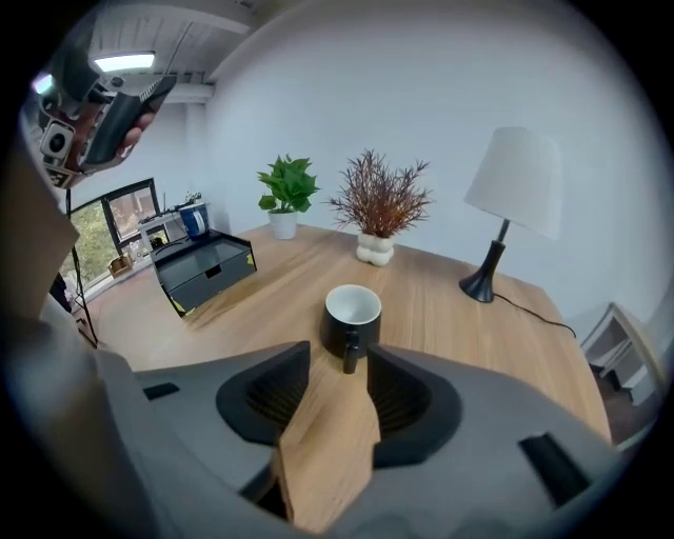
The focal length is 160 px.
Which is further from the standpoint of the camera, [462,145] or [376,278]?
[462,145]

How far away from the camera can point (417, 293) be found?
12.34 inches

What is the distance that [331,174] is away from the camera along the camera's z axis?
1039mm

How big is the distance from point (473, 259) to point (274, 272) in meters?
1.021

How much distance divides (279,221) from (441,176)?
2.728 feet

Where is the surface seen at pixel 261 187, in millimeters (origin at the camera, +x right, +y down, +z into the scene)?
(-793, -838, 1468)

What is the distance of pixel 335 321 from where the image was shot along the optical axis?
18.0cm

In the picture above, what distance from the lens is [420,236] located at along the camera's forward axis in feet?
2.883

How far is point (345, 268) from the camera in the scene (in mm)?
389

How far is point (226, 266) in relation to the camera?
28.9 cm

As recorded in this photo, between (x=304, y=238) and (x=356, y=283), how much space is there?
309 millimetres

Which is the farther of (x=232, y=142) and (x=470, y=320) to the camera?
(x=232, y=142)

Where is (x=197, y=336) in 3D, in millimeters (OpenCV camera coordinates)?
(-225, 110, 194)

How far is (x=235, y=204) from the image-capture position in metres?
1.830

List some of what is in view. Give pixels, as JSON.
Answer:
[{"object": "black cup", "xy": [351, 313]}]

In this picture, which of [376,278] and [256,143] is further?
[256,143]

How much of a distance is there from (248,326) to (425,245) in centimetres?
97.6

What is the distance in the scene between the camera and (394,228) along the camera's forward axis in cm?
34.3
